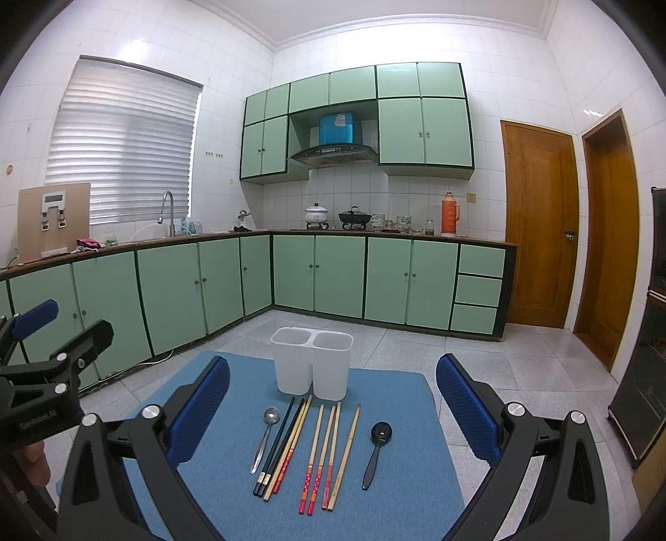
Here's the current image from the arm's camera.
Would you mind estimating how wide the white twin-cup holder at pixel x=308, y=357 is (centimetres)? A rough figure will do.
Something like 14 cm.
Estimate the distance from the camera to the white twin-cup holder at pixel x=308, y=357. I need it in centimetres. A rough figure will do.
The white twin-cup holder at pixel x=308, y=357 sits about 45 cm away.
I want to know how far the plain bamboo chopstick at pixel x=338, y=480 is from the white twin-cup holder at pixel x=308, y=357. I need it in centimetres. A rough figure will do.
Roughly 23 cm in a straight line.
